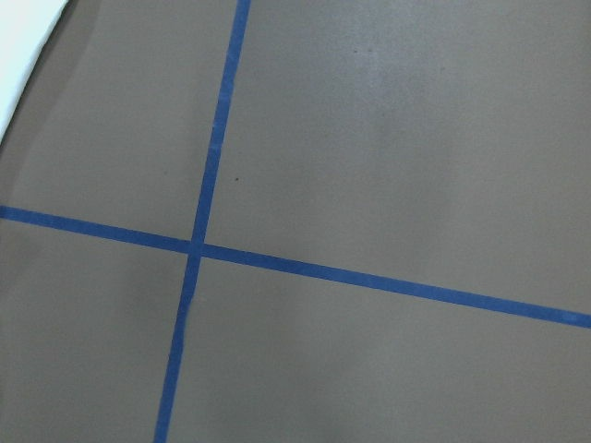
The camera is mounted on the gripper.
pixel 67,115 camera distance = 32.5 centimetres.
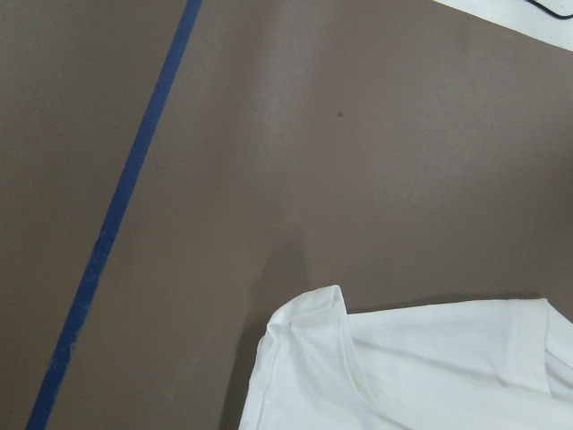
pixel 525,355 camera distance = 27.9 centimetres.
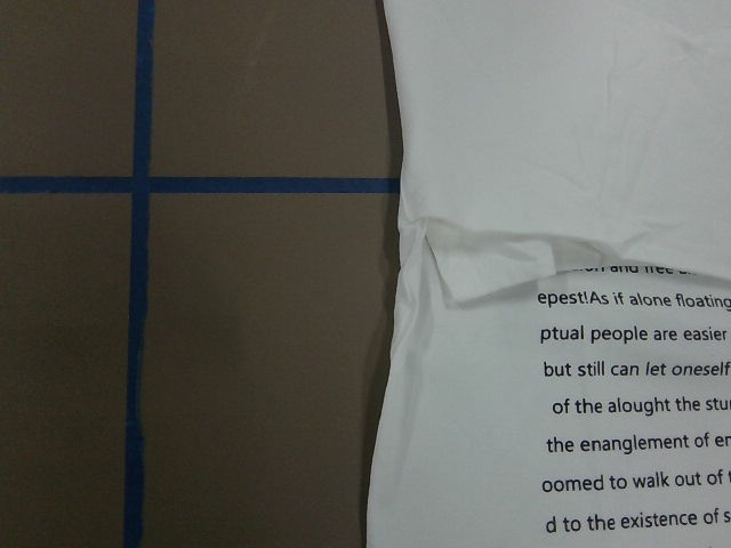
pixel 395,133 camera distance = 34.0 centimetres.
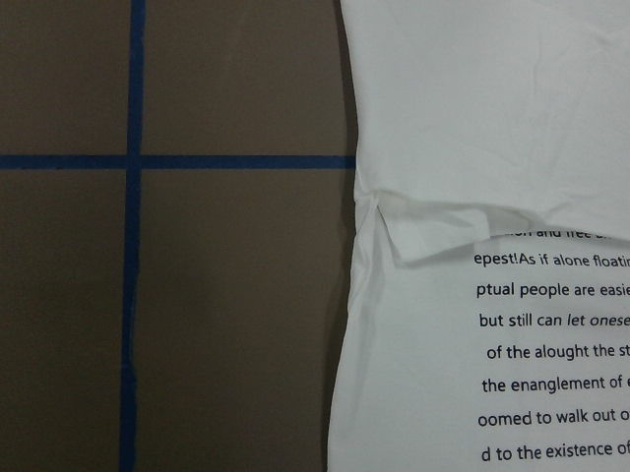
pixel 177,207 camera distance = 31.0 centimetres.
